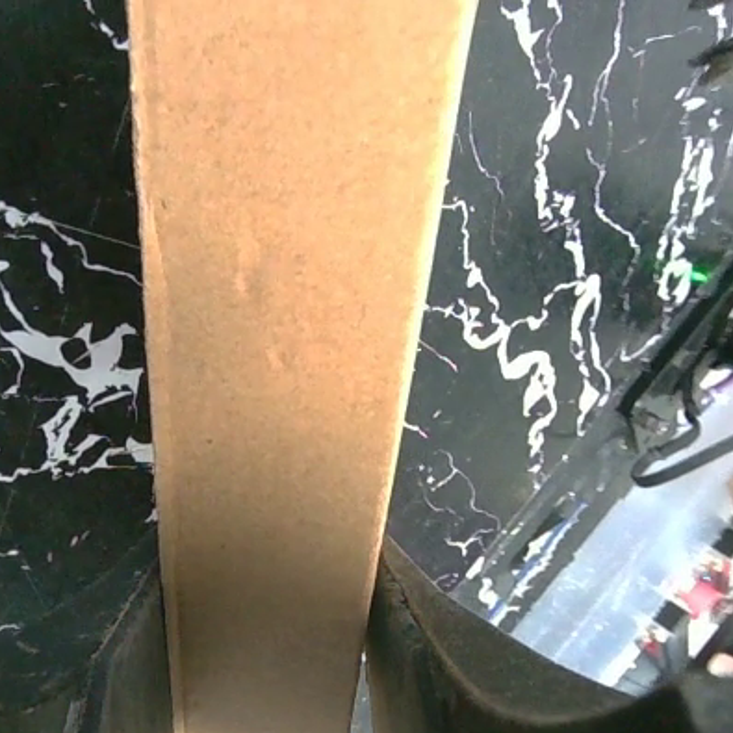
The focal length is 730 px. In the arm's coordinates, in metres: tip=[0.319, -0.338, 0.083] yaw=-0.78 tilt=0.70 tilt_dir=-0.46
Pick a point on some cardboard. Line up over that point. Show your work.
Cardboard: at (292, 121)
Going straight down, the gripper lands at: (117, 399)
Error right in the image ≈ -0.017 m (as if seen from straight overhead; perspective puts the point's pixel right of the landing spot)
Error up in the image ≈ 0.088 m
Image right, in the arm's axes = (cos(yaw), sin(yaw)) = (cos(-0.78), sin(-0.78)) = (0.711, -0.703)
Image up, in the arm's axes = (-sin(yaw), cos(yaw)) = (0.703, 0.711)
Move = error right · image right + error up · image up = -0.017 · (0.711, -0.703) + 0.088 · (0.703, 0.711) = (0.050, 0.075) m
New position = tip + move = (0.319, -0.338) + (0.050, 0.075) = (0.369, -0.263) m
Distance to move = √(0.050² + 0.075²) = 0.090 m
Lined up already (within 0.02 m)? 0.090 ≥ 0.02, so no
